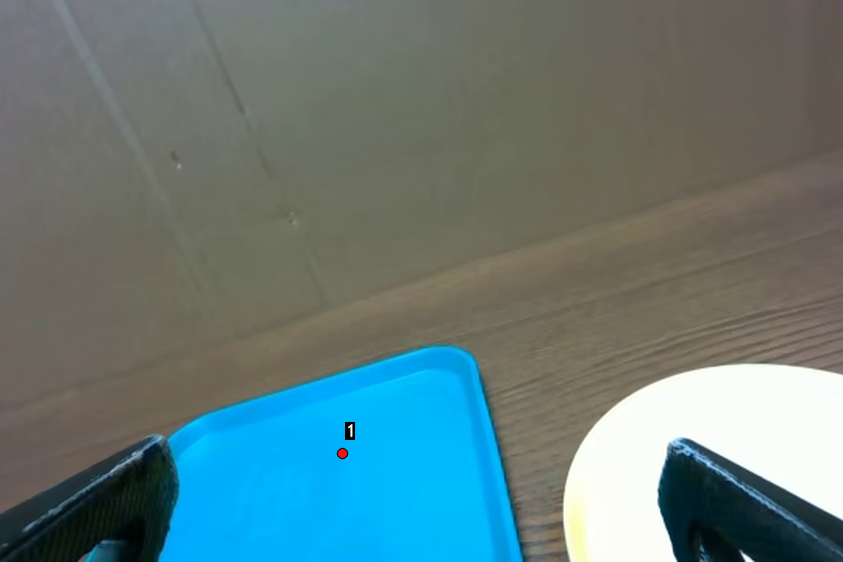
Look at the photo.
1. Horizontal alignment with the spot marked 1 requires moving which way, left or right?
left
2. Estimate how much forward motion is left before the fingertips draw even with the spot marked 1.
approximately 22.7 centimetres
